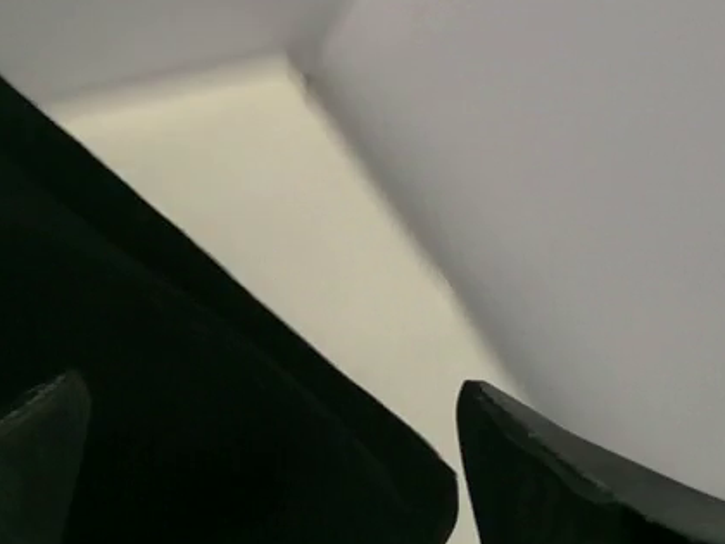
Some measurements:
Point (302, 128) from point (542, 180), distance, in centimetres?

20.7 centimetres.

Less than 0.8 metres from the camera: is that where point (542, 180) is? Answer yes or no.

Yes.

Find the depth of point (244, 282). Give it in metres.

0.491 metres.

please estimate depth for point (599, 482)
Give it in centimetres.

9.0 centimetres.

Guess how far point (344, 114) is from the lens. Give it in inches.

25.7 inches.

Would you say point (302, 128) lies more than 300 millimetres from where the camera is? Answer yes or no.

Yes.

